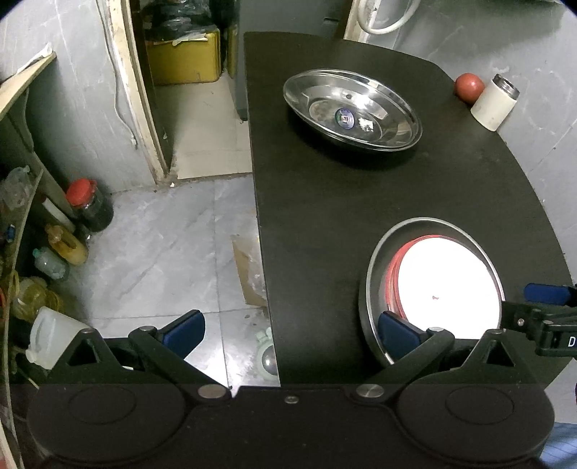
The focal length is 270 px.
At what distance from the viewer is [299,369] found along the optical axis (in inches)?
6.93

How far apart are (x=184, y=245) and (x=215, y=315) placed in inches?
12.18

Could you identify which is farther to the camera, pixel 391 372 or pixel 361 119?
pixel 361 119

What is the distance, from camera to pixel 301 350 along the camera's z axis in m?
0.183

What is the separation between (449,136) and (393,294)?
0.322 metres

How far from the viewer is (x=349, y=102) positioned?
1.008 feet

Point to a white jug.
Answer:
(54, 335)

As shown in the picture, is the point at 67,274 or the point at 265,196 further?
the point at 67,274

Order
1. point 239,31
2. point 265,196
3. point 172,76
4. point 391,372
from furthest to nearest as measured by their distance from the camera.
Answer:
point 172,76
point 239,31
point 265,196
point 391,372

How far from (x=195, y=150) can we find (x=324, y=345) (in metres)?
1.281

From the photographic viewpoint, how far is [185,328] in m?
0.114

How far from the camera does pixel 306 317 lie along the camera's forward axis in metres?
0.195

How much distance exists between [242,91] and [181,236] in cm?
81.2

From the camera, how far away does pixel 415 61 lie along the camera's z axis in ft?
1.542

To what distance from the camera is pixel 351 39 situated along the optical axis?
67.4 centimetres

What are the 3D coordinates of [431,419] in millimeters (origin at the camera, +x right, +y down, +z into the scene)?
(31, 38, 44)

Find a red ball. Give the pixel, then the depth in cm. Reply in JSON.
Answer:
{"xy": [468, 86], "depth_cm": 37.9}

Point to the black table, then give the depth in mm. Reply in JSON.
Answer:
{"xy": [324, 201], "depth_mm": 244}

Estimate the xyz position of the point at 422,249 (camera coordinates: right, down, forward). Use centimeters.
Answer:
(8.8, 0.1, 16.6)

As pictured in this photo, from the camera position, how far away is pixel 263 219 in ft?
0.741

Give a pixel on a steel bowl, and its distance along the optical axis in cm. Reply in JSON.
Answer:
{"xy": [375, 274], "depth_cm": 17.0}
